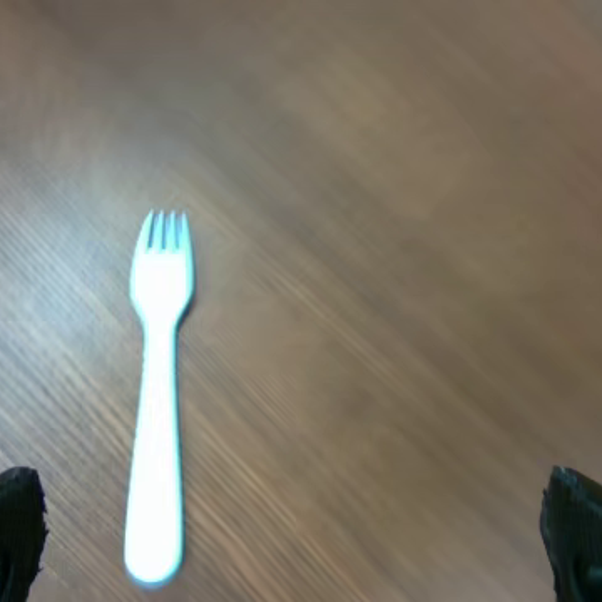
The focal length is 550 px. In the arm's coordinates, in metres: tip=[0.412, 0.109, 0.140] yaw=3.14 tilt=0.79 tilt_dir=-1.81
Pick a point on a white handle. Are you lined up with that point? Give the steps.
White handle: pixel (153, 519)
Spot straight below the gripper: (216, 481)
Offset right in the picture ≈ -0.025 m
Offset up in the picture ≈ -0.015 m
Picture right, in the arm's axes = (cos(yaw), sin(yaw)) = (cos(3.14), sin(3.14)) = (-1.000, 0.002)
Picture up, in the arm's axes = (-sin(yaw), cos(yaw)) = (-0.002, -1.000)
Move = offset right * picture right + offset up * picture up = -0.025 * (-1.000, 0.002) + (-0.015) * (-0.002, -1.000) = (0.025, 0.015) m
Goal = tip + move = (0.412, 0.109) + (0.025, 0.015) = (0.437, 0.124) m
Distance to move = sqrt(0.025^2 + 0.015^2) = 0.029 m
Lined up (within 0.02 m)? 0.029 >= 0.02, so no
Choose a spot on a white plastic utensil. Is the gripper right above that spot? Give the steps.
White plastic utensil: pixel (164, 275)
Spot straight below the gripper: (216, 481)
Offset right in the picture ≈ -0.028 m
Offset up in the picture ≈ 0.091 m
Picture right, in the arm's axes = (cos(yaw), sin(yaw)) = (cos(3.14), sin(3.14)) = (-1.000, 0.002)
Picture up, in the arm's axes = (-sin(yaw), cos(yaw)) = (-0.002, -1.000)
Move = offset right * picture right + offset up * picture up = -0.028 * (-1.000, 0.002) + 0.091 * (-0.002, -1.000) = (0.028, -0.091) m
Goal = tip + move = (0.412, 0.109) + (0.028, -0.091) = (0.440, 0.018) m
Distance to move = sqrt(0.028^2 + (-0.091)^2) = 0.095 m
Lined up (within 0.02 m)? 0.095 >= 0.02, so no
